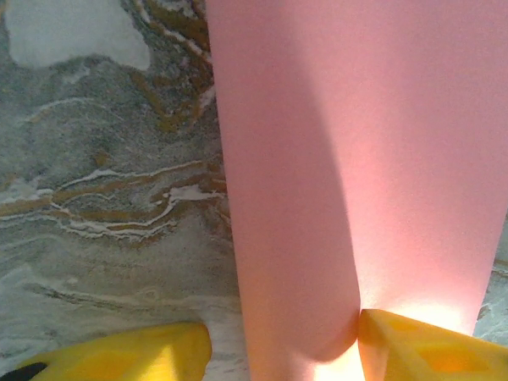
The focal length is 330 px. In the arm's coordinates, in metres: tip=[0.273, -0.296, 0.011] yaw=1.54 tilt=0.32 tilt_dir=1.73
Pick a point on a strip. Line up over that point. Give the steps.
Strip: at (367, 152)
Spot straight below the gripper: (273, 328)
Offset right in the picture ≈ 0.024 m
Offset up in the picture ≈ 0.049 m
Picture right, in the arm's axes = (cos(yaw), sin(yaw)) = (cos(1.54), sin(1.54)) = (0.031, 1.000)
Picture up, in the arm's axes = (-sin(yaw), cos(yaw)) = (-1.000, 0.031)
Move = offset right × picture right + offset up × picture up = 0.024 × (0.031, 1.000) + 0.049 × (-1.000, 0.031) = (-0.048, 0.026) m
Target = tip + move = (0.273, -0.296) + (-0.048, 0.026) = (0.225, -0.270) m
Length of the move = √((-0.048)² + 0.026²) = 0.055 m
Already lined up (within 0.02 m)? 0.055 ≥ 0.02, so no
